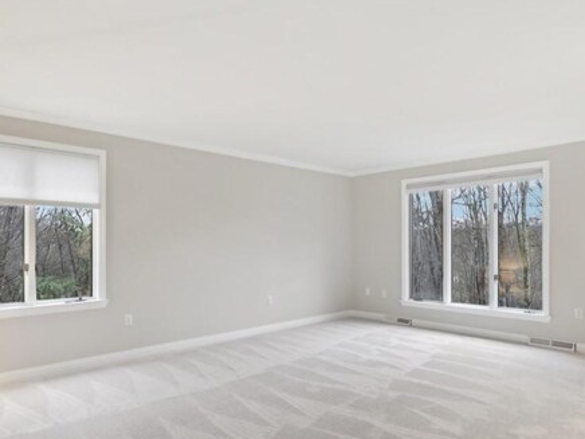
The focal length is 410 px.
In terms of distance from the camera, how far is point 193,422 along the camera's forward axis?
2969mm

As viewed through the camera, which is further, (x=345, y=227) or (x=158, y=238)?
(x=345, y=227)

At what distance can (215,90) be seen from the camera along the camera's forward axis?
352 cm

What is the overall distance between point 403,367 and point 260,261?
2560 mm

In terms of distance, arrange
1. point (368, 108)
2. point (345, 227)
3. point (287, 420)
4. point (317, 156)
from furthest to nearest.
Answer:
point (345, 227)
point (317, 156)
point (368, 108)
point (287, 420)

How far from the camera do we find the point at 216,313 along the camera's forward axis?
5458 millimetres

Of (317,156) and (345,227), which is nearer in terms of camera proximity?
(317,156)

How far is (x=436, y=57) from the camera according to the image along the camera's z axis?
2940 millimetres

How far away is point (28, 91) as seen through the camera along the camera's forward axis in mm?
3500

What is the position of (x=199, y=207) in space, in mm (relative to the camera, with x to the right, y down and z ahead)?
(-1228, -155, 5361)

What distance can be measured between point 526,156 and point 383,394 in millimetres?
3885

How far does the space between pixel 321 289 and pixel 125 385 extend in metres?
3.83

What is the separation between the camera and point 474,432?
2845mm

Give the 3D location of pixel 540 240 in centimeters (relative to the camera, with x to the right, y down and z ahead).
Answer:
(326, 29, 555)

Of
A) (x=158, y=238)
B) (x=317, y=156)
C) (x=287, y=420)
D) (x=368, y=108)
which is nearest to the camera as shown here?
(x=287, y=420)

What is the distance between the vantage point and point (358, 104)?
12.8 feet

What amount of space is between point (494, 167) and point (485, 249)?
1.18 m

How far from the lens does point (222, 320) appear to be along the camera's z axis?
5.51 metres

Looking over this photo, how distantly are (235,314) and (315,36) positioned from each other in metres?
4.04

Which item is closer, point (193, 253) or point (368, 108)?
point (368, 108)

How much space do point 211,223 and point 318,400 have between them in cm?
285

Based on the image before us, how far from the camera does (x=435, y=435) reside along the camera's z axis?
9.19 feet

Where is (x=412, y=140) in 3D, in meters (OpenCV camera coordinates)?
(1.51, -1.00, 5.28)
